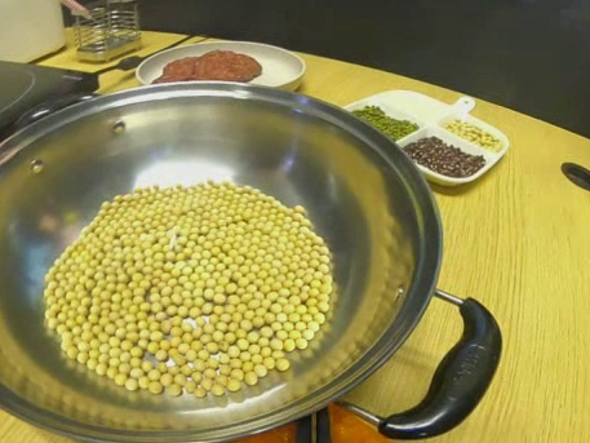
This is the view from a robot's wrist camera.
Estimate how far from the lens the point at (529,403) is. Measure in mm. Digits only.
190
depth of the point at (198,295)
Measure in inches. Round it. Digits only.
8
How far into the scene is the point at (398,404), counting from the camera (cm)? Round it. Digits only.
19
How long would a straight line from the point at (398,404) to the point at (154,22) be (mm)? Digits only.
841
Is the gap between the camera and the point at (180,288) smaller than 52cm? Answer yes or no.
yes
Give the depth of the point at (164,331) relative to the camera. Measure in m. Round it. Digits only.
0.20
